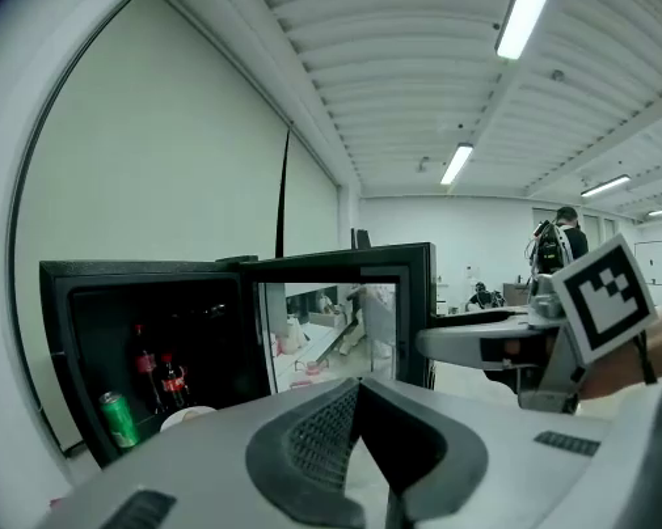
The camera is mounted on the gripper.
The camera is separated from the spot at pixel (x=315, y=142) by 2338 millimeters.
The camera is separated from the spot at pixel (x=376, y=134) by 2549 millimeters.
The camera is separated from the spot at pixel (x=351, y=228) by 3704 millimeters.
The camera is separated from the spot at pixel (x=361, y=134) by 2575 millimeters.
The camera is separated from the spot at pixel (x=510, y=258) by 3306 millimeters.
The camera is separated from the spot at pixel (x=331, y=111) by 2160 millimeters.
